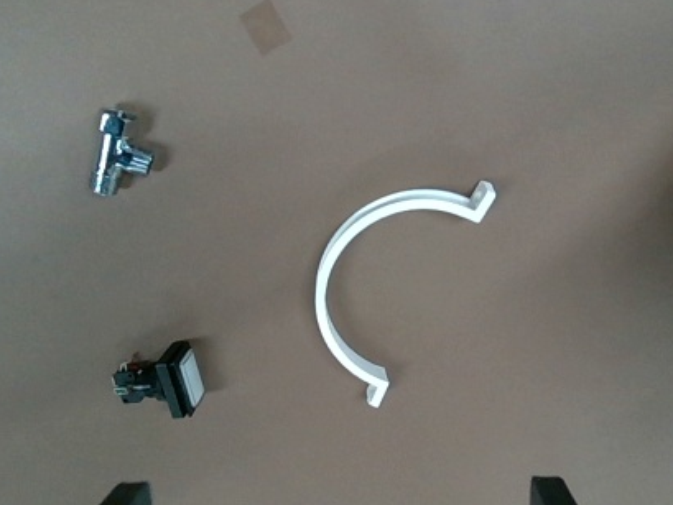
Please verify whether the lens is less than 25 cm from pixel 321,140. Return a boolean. False
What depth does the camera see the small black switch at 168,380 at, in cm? 48 cm.
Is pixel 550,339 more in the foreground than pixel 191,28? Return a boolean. False
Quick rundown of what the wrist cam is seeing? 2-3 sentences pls Three separate parts are lying on a plain brownish surface: a shiny metal T-shaped fitting at upper left, a black part with a pale rectangular face at lower left, and a white C-shaped bracket near the middle. There's also a tan square patch near the top edge. Two dark gripper tips poke in along the bottom.
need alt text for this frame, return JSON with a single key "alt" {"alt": "Metal fitting, black part with a pale face and white curved bracket spread out on a brown surface, seen from above"}
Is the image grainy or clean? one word Grainy
